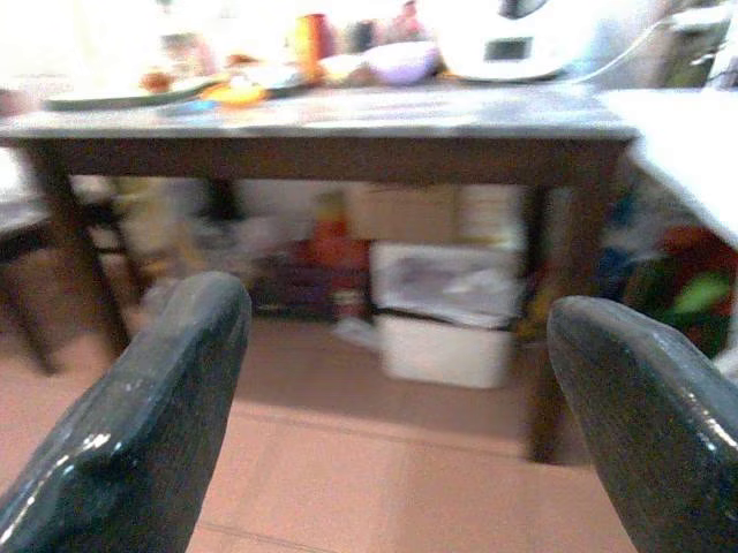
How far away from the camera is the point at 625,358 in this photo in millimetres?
75

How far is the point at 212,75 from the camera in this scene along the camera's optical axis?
124.1 cm

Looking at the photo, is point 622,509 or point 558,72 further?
point 558,72

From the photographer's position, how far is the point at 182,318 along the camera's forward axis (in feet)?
0.252

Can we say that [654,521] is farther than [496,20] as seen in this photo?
No

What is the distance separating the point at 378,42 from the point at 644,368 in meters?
1.205

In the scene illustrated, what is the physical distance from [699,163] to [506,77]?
57.9 cm

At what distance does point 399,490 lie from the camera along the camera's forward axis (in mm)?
959

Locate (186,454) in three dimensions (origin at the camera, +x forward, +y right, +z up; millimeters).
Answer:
(68, -27, -26)

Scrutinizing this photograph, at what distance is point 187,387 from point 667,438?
0.223 ft

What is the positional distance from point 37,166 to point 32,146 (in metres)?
0.042

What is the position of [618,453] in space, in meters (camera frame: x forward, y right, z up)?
(0.077, 0.040, -0.029)

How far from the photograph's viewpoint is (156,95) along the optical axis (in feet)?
3.221

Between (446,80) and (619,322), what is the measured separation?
43.49 inches

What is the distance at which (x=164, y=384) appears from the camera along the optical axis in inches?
2.49

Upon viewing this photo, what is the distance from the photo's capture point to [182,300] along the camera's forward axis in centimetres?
8.3

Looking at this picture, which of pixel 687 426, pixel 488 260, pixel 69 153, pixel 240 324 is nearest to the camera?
pixel 687 426

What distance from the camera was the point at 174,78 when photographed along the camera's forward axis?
1.171m

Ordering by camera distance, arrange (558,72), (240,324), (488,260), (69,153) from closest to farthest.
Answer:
1. (240,324)
2. (69,153)
3. (558,72)
4. (488,260)

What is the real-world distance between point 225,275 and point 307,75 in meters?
1.095

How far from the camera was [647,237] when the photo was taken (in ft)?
3.127

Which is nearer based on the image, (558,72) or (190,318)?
(190,318)

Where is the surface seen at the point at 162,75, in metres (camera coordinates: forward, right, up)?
(0.992, -0.447, 0.423)
